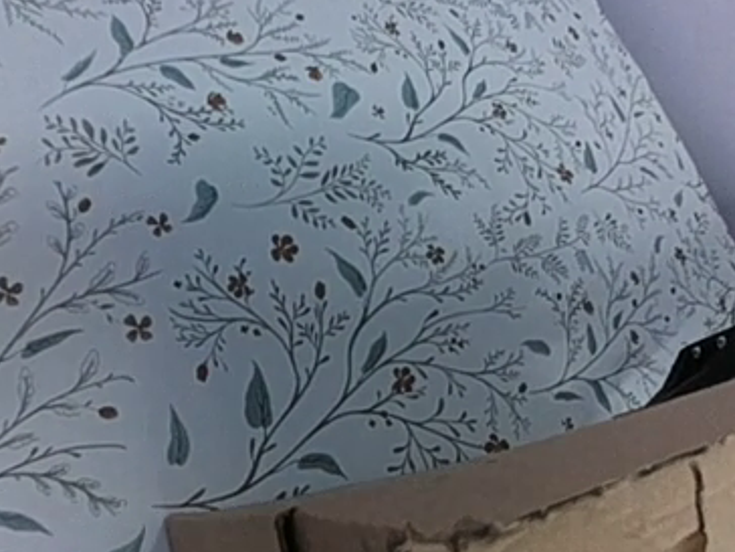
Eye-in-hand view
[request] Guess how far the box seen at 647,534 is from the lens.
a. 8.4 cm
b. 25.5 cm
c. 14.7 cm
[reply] c. 14.7 cm
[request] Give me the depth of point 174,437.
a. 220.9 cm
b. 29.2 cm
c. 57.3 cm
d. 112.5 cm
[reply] b. 29.2 cm
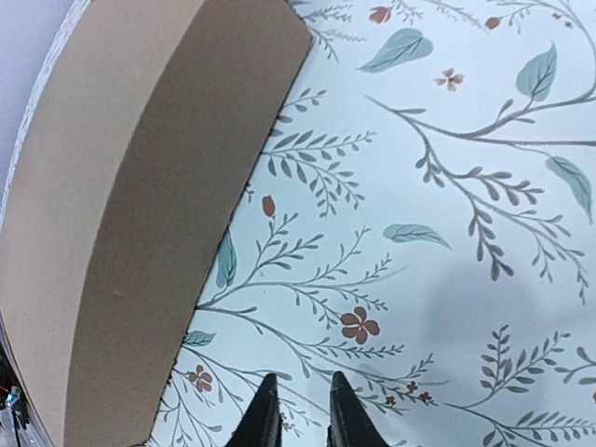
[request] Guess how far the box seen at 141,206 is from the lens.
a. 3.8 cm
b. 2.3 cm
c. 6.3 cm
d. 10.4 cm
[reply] d. 10.4 cm
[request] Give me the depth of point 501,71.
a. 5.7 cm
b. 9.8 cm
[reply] b. 9.8 cm
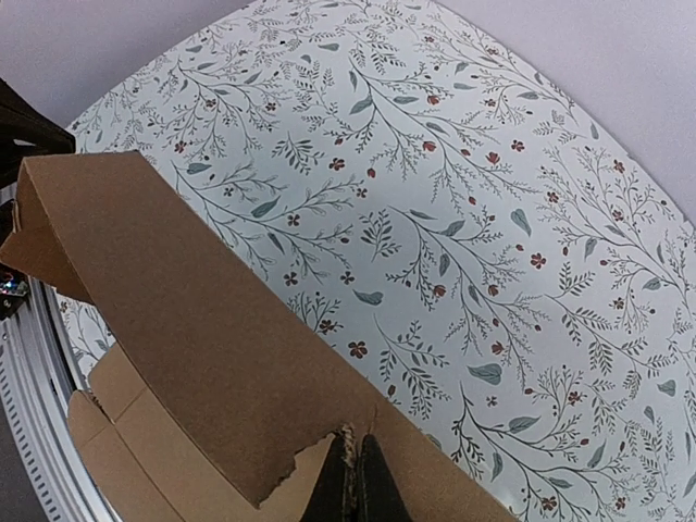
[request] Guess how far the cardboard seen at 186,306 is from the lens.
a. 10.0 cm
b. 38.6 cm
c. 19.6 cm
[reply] a. 10.0 cm
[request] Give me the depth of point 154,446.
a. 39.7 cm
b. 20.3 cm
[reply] b. 20.3 cm
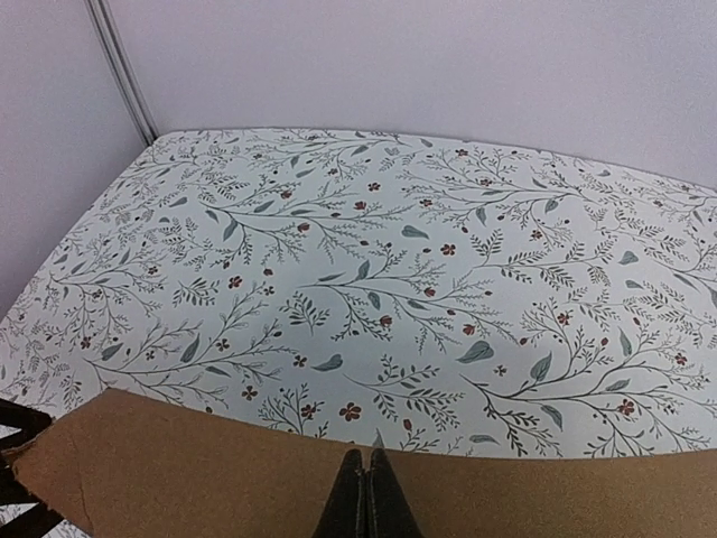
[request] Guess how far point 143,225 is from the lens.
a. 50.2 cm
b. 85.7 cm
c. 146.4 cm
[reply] a. 50.2 cm
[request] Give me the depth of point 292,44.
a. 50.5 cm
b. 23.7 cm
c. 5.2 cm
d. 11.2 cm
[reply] a. 50.5 cm
